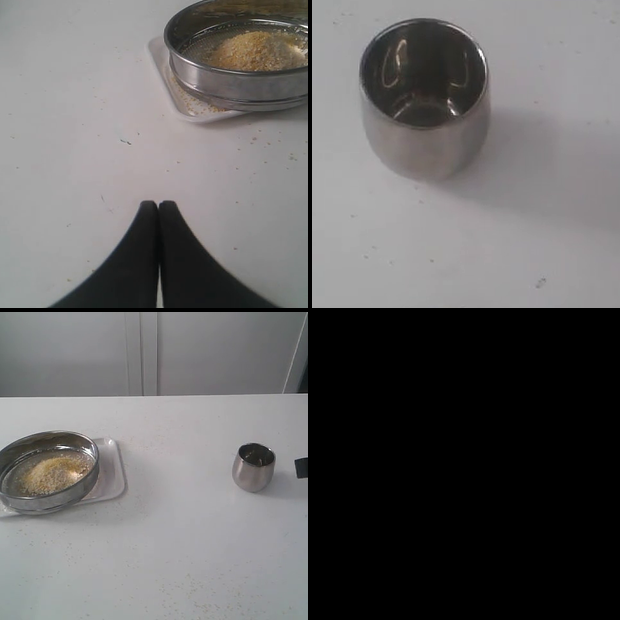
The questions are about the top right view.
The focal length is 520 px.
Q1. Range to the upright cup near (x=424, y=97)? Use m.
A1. That's 0.345 metres.

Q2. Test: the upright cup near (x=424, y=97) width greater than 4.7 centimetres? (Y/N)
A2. Y

